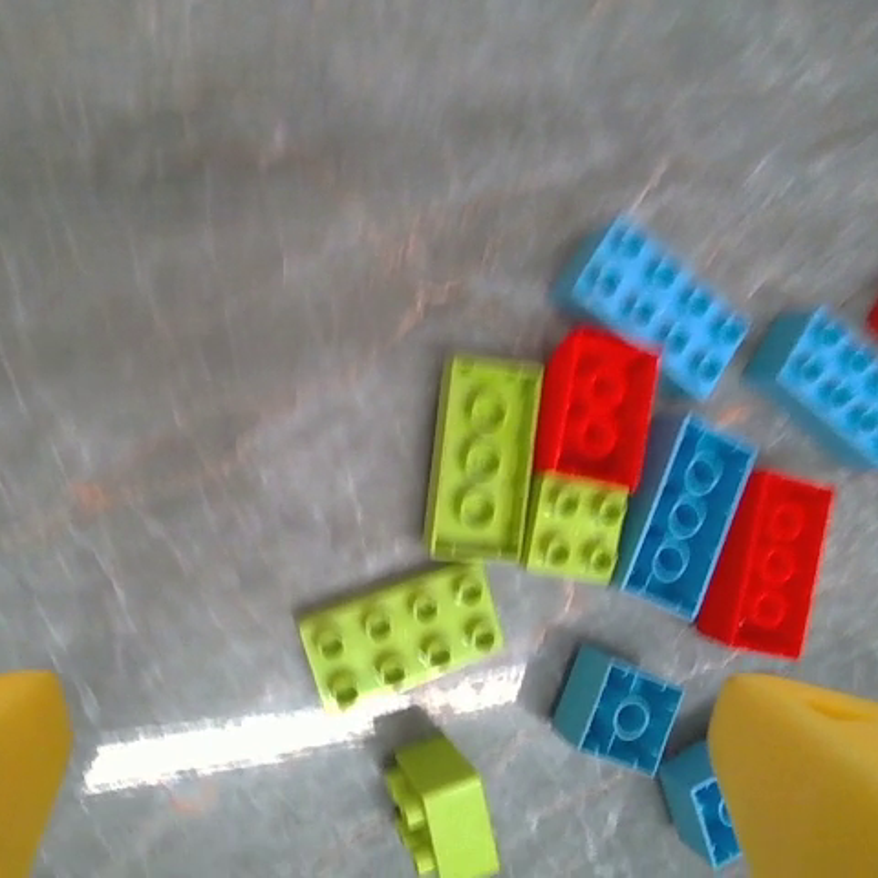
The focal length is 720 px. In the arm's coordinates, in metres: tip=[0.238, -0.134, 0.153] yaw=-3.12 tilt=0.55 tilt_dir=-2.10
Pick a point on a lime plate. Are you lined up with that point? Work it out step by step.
Lime plate: pixel (401, 631)
Where the gripper would land: (258, 557)
Gap right in the image ≈ 0.044 m
Gap up in the image ≈ -0.025 m
Image right, in the arm's axes = (cos(yaw), sin(yaw)) = (cos(-3.12), sin(-3.12)) = (-1.000, -0.022)
Image up, in the arm's axes = (-sin(yaw), cos(yaw)) = (0.022, -1.000)
Move = gap right * image right + gap up * image up = 0.044 * (-1.000, -0.022) + (-0.025) * (0.022, -1.000) = (-0.045, 0.024) m
Goal = tip + move = (0.238, -0.134) + (-0.045, 0.024) = (0.193, -0.110) m
Length of the move = sqrt((-0.045)^2 + 0.024^2) = 0.051 m
Lined up (within 0.02 m)? 0.051 >= 0.02, so no
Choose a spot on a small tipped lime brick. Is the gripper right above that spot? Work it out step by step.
Small tipped lime brick: pixel (443, 805)
Where the gripper would land: (258, 557)
Gap right in the image ≈ 0.050 m
Gap up in the image ≈ -0.073 m
Image right, in the arm's axes = (cos(yaw), sin(yaw)) = (cos(-3.12), sin(-3.12)) = (-1.000, -0.022)
Image up, in the arm's axes = (-sin(yaw), cos(yaw)) = (0.022, -1.000)
Move = gap right * image right + gap up * image up = 0.050 * (-1.000, -0.022) + (-0.073) * (0.022, -1.000) = (-0.052, 0.072) m
Goal = tip + move = (0.238, -0.134) + (-0.052, 0.072) = (0.186, -0.062) m
Length of the move = sqrt((-0.052)^2 + 0.072^2) = 0.089 m
Lined up (within 0.02 m)? 0.089 >= 0.02, so no
